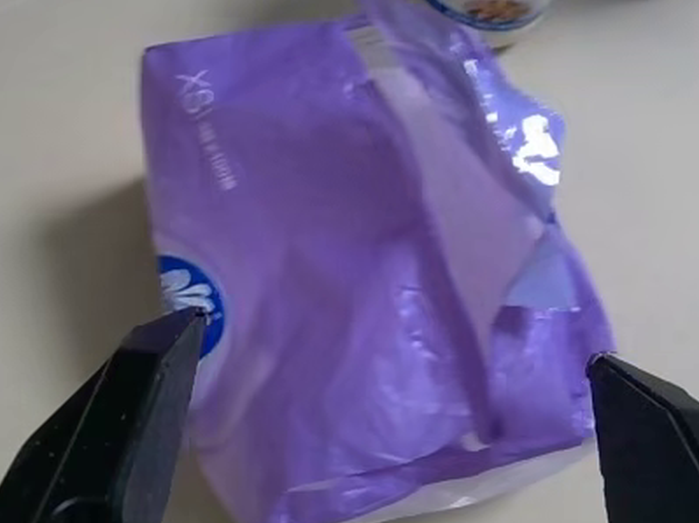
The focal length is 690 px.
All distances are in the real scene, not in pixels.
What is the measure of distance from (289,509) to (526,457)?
53 millimetres

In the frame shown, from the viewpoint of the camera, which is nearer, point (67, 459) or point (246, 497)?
point (67, 459)

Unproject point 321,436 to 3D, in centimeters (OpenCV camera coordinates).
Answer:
(-0.6, 3.6, 14.0)

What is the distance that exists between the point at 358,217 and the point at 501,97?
5.6cm

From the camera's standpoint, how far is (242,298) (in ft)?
0.508

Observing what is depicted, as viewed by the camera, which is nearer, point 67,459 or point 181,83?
point 67,459

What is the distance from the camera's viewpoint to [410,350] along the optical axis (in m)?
0.151

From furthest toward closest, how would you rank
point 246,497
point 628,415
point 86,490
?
1. point 246,497
2. point 628,415
3. point 86,490

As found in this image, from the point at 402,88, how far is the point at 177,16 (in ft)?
0.359

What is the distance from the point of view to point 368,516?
143 mm

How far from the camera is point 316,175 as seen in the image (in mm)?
168

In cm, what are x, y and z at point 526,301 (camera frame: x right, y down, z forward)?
(4.1, 1.0, 16.1)

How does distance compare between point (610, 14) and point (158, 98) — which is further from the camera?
point (610, 14)

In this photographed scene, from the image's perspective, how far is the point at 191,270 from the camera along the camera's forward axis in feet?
0.508

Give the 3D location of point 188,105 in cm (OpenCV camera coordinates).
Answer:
(-3.9, -3.7, 16.9)

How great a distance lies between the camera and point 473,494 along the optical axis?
16.2 cm

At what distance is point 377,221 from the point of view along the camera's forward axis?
0.543 feet

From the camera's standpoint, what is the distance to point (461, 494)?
0.519 ft

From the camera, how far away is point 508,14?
249 mm

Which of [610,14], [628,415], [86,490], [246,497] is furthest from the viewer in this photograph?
[610,14]

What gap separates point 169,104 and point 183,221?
1.22 inches
